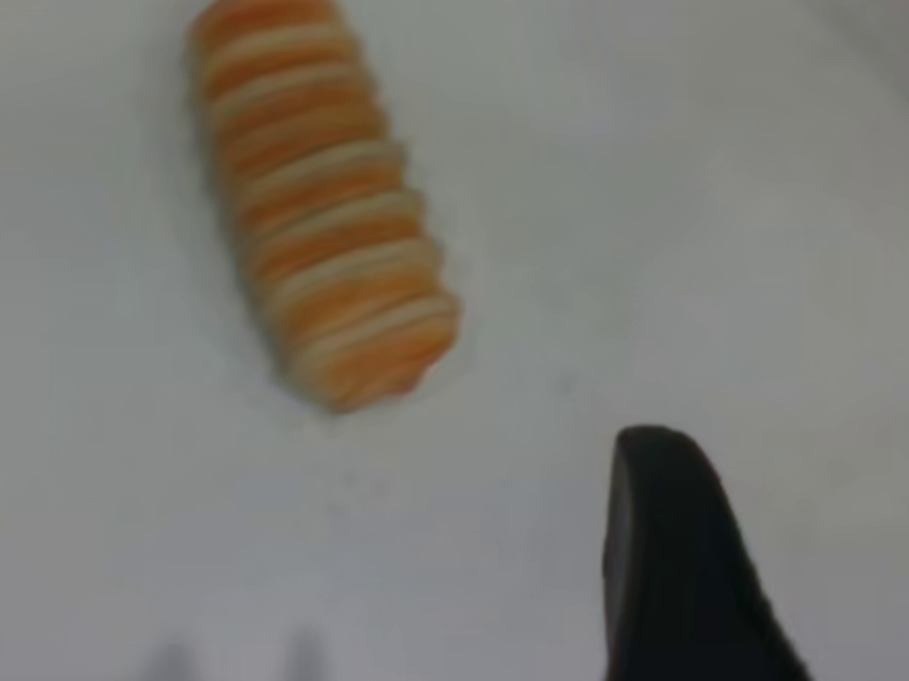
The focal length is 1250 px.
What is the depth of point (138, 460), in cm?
39.5
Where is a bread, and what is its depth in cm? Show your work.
Location: (337, 249)
Edge pixels: (231, 222), (403, 165)
Apparent size = sqrt((403 - 231)^2 + (222 - 165)^2) = 181 px
Physical size: about 5.8 cm
Distance = focal length * physical size / apparent size = 1250 * 5.8 / 181 = 40.1 cm
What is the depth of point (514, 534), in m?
0.410
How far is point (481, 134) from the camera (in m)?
0.459
